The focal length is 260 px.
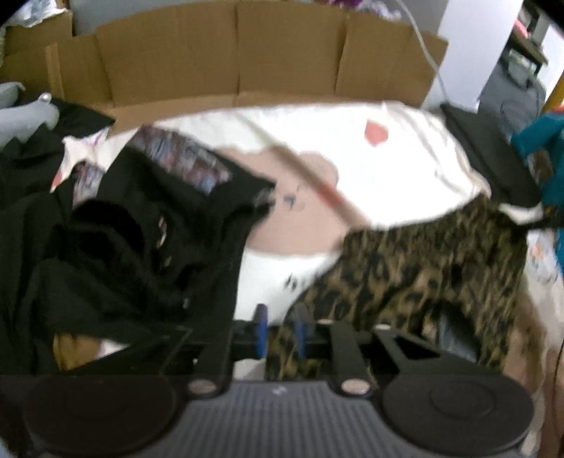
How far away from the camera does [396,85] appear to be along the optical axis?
1.552ft

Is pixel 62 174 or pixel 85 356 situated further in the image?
pixel 62 174

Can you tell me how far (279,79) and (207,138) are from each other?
0.780 feet

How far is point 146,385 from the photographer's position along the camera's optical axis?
0.05 meters

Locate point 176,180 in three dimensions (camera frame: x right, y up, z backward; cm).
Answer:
(-11.8, 7.7, -27.8)

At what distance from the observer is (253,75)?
47.0cm

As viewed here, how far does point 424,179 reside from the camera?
39.4 centimetres

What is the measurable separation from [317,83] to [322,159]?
0.816ft

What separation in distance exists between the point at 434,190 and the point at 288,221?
271mm

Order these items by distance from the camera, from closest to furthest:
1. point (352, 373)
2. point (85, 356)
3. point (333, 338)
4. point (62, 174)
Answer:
point (352, 373) → point (333, 338) → point (85, 356) → point (62, 174)

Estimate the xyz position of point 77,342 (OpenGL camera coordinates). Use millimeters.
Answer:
(-219, -104, -207)

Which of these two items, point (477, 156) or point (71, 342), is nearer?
point (71, 342)

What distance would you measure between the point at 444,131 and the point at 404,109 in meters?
0.12

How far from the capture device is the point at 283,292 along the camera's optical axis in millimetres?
286

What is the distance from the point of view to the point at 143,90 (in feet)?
1.51

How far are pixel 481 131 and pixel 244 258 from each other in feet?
2.12

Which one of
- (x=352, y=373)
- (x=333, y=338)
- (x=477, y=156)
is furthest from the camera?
(x=477, y=156)

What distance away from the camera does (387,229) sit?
320 millimetres

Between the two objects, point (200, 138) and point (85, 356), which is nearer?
point (85, 356)

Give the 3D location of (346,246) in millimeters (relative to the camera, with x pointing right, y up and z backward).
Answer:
(82, 1, -302)

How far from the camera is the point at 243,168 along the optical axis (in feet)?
1.08

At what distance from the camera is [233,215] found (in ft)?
0.92
